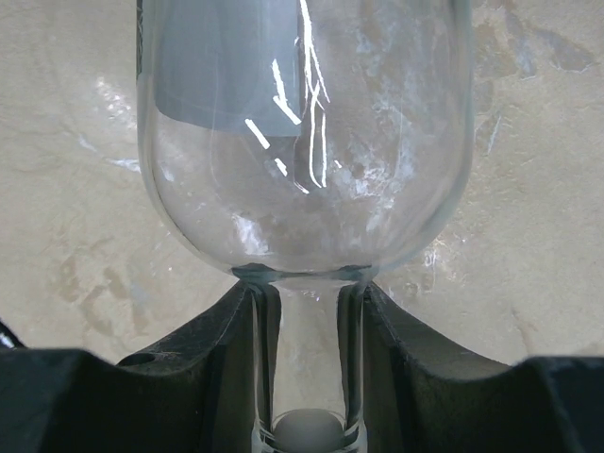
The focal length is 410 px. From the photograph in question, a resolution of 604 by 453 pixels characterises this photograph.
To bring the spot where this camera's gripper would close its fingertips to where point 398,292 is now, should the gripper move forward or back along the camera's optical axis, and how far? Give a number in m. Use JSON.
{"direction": "forward", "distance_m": 0.078}

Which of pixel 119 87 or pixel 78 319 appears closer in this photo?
pixel 119 87

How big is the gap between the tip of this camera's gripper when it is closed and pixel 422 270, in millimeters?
99

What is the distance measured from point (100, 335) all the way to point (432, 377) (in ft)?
0.71

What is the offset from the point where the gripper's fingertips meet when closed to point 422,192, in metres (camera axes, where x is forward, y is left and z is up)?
(0.068, -0.062, 0.046)

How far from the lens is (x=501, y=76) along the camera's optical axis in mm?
205

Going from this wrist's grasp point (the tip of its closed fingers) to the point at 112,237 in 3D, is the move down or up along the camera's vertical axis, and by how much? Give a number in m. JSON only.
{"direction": "up", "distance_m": 0.022}

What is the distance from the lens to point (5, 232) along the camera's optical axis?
226mm

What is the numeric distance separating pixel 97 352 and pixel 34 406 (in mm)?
237

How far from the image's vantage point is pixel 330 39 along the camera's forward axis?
199 mm

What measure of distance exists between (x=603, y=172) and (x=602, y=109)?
32 mm

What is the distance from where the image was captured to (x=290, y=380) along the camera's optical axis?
0.23m

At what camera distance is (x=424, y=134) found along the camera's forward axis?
0.21 metres

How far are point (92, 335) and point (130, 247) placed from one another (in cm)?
5.8

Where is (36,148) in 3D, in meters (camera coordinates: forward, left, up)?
(0.217, 0.139, 0.041)

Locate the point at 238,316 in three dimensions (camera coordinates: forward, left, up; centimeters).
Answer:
(10.7, 1.7, -2.3)

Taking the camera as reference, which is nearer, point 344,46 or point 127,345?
point 344,46

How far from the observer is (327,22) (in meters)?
0.20

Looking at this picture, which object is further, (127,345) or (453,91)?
(127,345)

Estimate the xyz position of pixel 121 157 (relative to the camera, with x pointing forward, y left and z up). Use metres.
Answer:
(0.217, 0.095, 0.036)

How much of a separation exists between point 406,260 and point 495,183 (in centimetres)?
6.2

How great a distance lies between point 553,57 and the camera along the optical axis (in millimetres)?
203

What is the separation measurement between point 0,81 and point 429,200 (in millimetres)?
230

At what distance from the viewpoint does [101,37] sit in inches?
8.15

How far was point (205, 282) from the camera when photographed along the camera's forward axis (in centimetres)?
22.8
